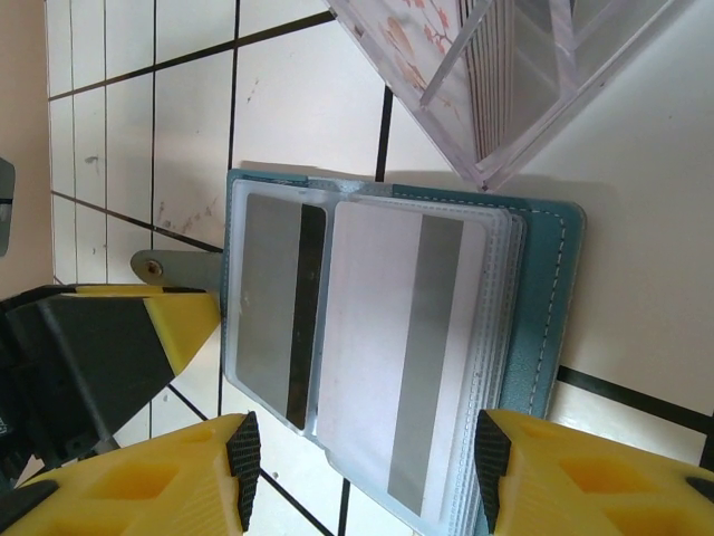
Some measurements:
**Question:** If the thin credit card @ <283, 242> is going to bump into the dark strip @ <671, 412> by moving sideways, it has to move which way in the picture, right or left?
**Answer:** Right

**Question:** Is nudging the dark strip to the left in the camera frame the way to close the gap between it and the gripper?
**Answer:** Yes

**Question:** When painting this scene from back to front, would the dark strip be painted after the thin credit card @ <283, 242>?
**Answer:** Yes

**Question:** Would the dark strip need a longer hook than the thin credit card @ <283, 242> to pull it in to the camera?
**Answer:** No

